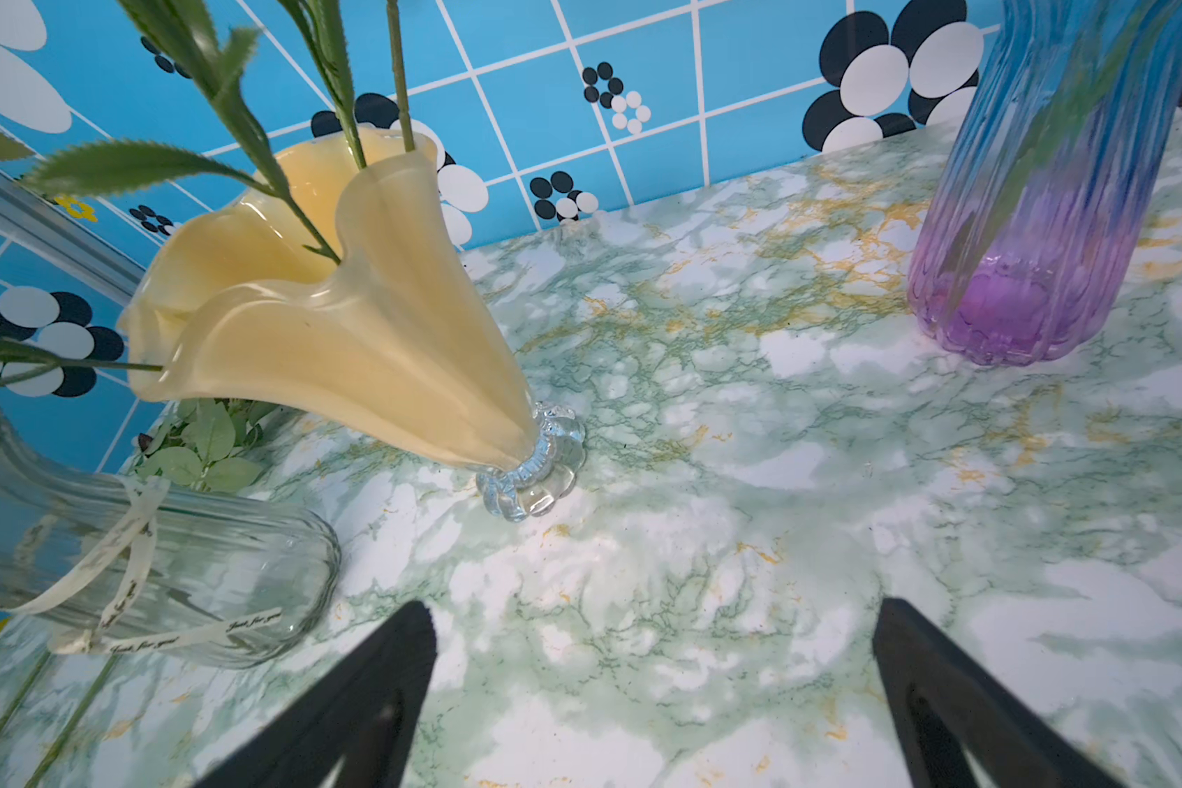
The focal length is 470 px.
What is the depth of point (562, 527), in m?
0.328
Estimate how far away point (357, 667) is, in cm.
7.1
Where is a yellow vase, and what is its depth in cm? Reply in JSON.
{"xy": [371, 344], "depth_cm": 19.6}
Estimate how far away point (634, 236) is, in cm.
49.2
